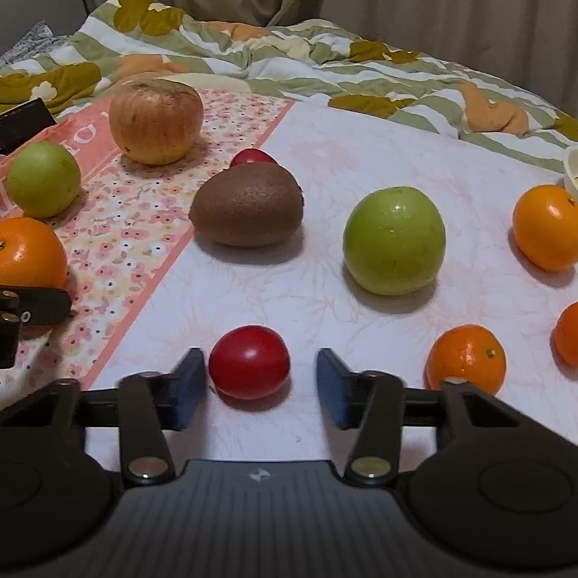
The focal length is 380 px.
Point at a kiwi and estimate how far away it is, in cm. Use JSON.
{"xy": [248, 204], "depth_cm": 19.2}
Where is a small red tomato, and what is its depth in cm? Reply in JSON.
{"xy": [249, 362], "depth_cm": 14.4}
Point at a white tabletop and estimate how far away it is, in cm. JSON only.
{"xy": [355, 341], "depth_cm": 17.4}
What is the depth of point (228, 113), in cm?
33.1
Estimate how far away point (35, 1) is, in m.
1.010
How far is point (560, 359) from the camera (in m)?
0.158
